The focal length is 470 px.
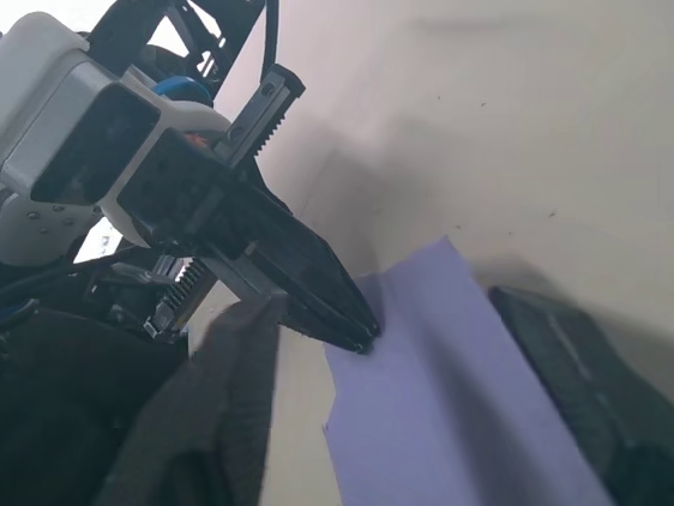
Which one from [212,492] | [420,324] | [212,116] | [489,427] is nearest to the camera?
[212,492]

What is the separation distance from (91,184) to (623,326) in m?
0.15

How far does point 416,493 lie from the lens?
0.11 meters

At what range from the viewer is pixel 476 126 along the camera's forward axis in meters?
0.15

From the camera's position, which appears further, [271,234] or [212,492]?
[271,234]

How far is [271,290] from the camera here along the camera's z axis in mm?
158

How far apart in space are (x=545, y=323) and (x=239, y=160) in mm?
124

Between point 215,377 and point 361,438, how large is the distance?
0.08m

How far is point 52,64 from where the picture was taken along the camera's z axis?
128mm

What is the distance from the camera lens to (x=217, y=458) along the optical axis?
61 millimetres

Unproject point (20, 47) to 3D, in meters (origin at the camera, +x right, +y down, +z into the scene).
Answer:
(-0.087, -0.056, 0.129)

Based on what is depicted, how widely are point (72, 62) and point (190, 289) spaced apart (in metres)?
0.10

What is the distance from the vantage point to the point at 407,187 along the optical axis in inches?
7.01

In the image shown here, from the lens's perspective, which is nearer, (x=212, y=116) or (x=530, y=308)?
(x=530, y=308)

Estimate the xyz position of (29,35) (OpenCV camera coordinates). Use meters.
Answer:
(-0.085, -0.060, 0.129)

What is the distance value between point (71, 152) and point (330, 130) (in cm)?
14.9

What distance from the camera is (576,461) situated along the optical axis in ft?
0.26

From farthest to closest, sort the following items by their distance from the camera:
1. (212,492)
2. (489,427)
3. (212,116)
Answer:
(212,116)
(489,427)
(212,492)

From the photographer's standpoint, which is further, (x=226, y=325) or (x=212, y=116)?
(x=212, y=116)

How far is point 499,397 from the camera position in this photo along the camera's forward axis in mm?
97

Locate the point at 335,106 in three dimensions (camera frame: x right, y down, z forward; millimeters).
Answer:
(-1, -83, 266)

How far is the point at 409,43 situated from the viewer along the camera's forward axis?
0.720 ft

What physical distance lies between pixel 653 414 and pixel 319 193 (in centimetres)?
19.3
